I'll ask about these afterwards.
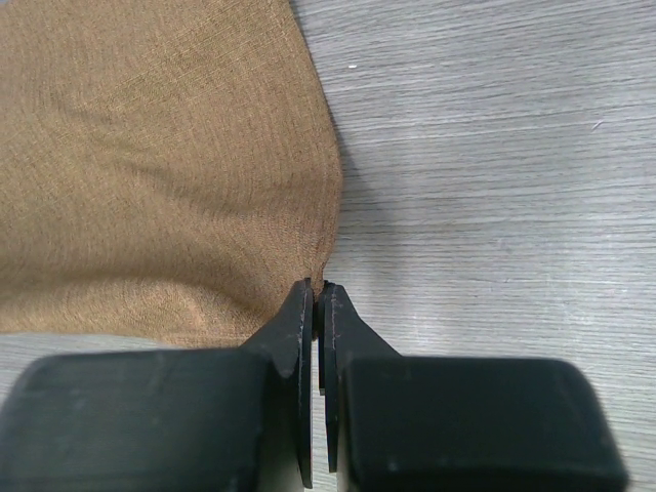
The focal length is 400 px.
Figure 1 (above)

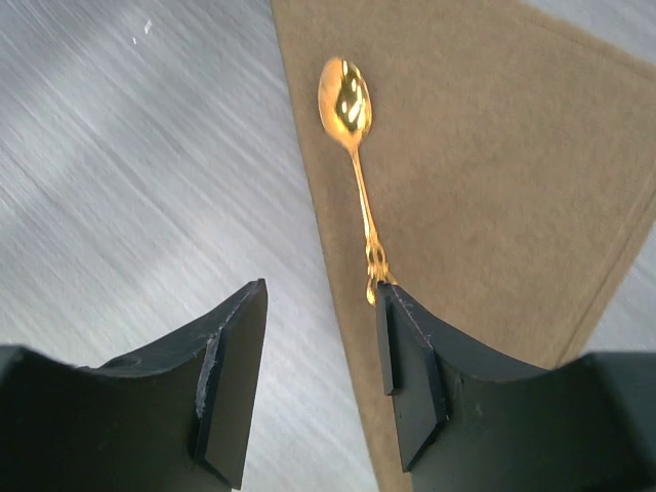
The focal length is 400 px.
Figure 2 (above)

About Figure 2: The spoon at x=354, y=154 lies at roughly 33.4 centimeters from the camera.
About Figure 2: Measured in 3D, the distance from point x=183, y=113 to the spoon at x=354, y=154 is 15.7 centimeters.
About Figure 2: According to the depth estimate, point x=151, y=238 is 34.6 centimeters from the camera.
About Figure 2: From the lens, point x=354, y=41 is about 34.6 centimeters away.
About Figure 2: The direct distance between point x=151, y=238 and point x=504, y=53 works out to 34.1 centimeters.
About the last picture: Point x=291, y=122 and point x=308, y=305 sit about 15.7 centimeters from each other.
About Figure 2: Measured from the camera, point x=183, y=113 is 35.5 centimeters away.
